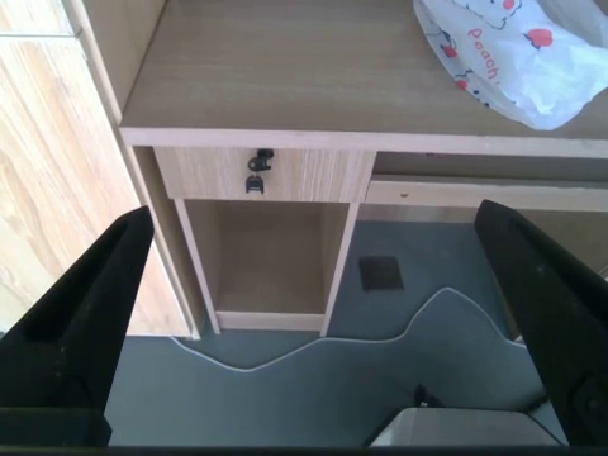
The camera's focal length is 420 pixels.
Who's closer to the camera, the spot at (326, 100) or the spot at (326, 255)? Format: JSON Answer: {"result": "spot at (326, 100)"}
Quick one: the spot at (253, 291) or the spot at (460, 103), which is farther out from the camera? Format: JSON Answer: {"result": "spot at (253, 291)"}
Taking 10 inches as the threshold, is the spot at (205, 141) beyond it from the camera? Format: JSON Answer: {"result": true}
Work out which of the spot at (229, 75) and the spot at (72, 126) is closer to the camera. Format: JSON Answer: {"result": "spot at (72, 126)"}
What's the as-the-crow-flies distance from the spot at (205, 141) to the spot at (326, 255) in inches? Format: JSON Answer: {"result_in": 21.8}
